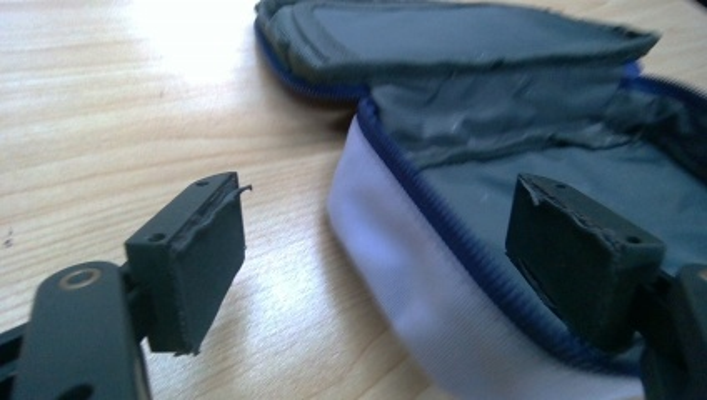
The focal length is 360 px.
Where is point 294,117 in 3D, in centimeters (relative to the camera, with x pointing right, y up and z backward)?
(-2.8, 3.9, -17.2)

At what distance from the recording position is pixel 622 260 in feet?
0.21

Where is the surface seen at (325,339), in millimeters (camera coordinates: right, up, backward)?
(-9, -47, -121)

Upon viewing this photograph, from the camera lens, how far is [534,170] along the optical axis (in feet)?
0.59

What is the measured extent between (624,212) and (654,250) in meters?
0.14

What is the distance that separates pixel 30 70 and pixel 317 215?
135 mm

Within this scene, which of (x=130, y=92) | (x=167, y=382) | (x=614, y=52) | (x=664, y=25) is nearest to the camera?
(x=167, y=382)

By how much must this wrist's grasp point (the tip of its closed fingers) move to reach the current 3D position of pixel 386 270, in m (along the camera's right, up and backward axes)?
(0.006, -0.028, -0.014)

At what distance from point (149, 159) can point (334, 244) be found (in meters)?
0.08

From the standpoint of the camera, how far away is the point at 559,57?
178 mm

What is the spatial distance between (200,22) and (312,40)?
76 millimetres

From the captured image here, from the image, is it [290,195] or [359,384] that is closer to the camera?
[359,384]

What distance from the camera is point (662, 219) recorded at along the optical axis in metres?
0.19

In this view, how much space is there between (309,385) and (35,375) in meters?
0.08

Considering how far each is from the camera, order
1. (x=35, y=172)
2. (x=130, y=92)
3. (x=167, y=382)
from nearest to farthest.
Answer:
1. (x=167, y=382)
2. (x=35, y=172)
3. (x=130, y=92)

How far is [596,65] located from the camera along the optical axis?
188 millimetres

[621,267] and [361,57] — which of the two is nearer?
[621,267]

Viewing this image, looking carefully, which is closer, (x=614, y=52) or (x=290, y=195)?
(x=290, y=195)

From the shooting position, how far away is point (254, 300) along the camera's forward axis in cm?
12.2

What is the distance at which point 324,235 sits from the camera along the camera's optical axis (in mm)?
142

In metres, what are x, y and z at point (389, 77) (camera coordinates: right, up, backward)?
(0.015, 0.051, -0.151)

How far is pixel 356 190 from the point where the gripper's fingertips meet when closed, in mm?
23

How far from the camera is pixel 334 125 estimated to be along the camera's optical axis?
0.17 metres

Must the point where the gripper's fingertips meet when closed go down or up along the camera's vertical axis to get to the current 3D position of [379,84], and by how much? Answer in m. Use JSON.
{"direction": "up", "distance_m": 0.044}

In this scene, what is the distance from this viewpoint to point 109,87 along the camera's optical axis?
0.16 meters

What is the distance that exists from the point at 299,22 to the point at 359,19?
0.04 metres

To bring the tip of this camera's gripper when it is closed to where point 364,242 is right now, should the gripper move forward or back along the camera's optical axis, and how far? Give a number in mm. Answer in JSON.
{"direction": "forward", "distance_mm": 20}
